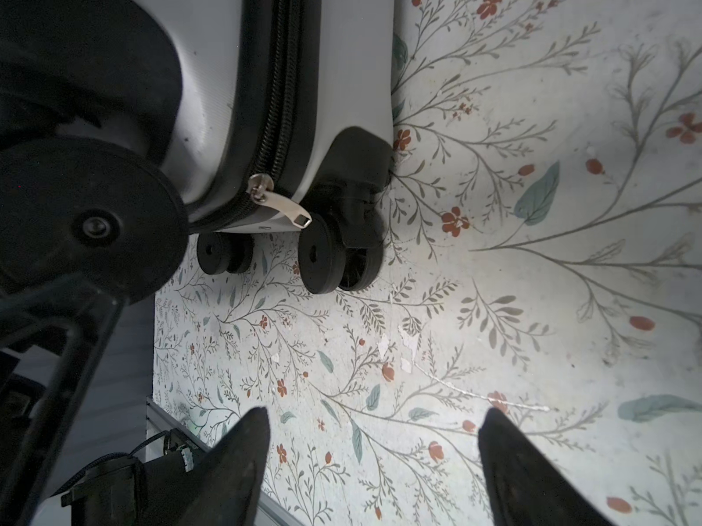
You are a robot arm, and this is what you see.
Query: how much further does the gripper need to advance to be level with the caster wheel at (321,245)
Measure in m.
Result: 0.131 m more.
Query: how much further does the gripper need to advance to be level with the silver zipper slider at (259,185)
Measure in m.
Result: 0.081 m more.
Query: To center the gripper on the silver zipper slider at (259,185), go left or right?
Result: Left, that's it.
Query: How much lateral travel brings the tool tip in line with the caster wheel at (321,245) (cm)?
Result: Something like 3.6 cm left.
